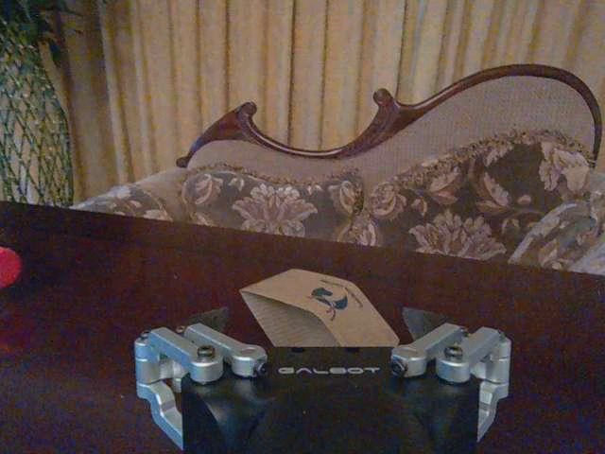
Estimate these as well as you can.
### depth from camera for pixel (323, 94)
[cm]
The camera sees pixel (323, 94) at a depth of 198.8 cm.

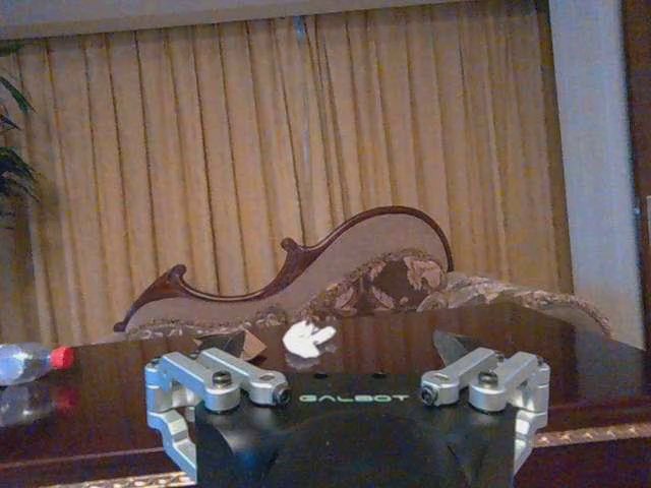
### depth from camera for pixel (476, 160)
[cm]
The camera sees pixel (476, 160) at a depth of 253.2 cm.

